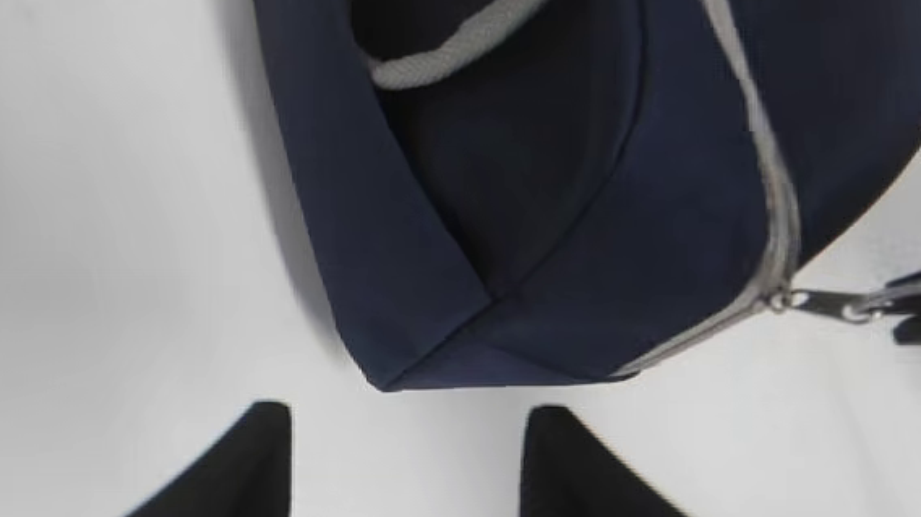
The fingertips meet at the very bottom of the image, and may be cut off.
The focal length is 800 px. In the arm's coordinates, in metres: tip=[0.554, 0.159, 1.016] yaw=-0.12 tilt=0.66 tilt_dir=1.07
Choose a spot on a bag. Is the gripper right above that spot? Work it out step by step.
Bag: pixel (566, 135)
Spot straight below the gripper: (252, 484)
Offset right in the picture ≈ 0.052 m
Offset up in the picture ≈ 0.086 m
Picture right, in the arm's axes = (cos(yaw), sin(yaw)) = (cos(-0.12), sin(-0.12)) = (0.993, -0.120)
Picture up, in the arm's axes = (-sin(yaw), cos(yaw)) = (0.120, 0.993)
Move = offset right × picture right + offset up × picture up = 0.052 × (0.993, -0.120) + 0.086 × (0.120, 0.993) = (0.062, 0.079) m
Target = tip + move = (0.554, 0.159) + (0.062, 0.079) = (0.616, 0.238) m
Length of the move = √(0.062² + 0.079²) = 0.100 m
Lined up (within 0.02 m)? 0.100 ≥ 0.02, so no
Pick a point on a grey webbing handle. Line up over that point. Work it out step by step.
Grey webbing handle: pixel (484, 28)
Spot straight below the gripper: (252, 484)
Offset right in the picture ≈ 0.037 m
Offset up in the picture ≈ 0.122 m
Picture right, in the arm's axes = (cos(yaw), sin(yaw)) = (cos(-0.12), sin(-0.12)) = (0.993, -0.120)
Picture up, in the arm's axes = (-sin(yaw), cos(yaw)) = (0.120, 0.993)
Move = offset right × picture right + offset up × picture up = 0.037 × (0.993, -0.120) + 0.122 × (0.120, 0.993) = (0.051, 0.117) m
Target = tip + move = (0.554, 0.159) + (0.051, 0.117) = (0.605, 0.276) m
Length of the move = √(0.051² + 0.117²) = 0.128 m
Lined up before moving (within 0.02 m)? 0.128 ≥ 0.02, so no
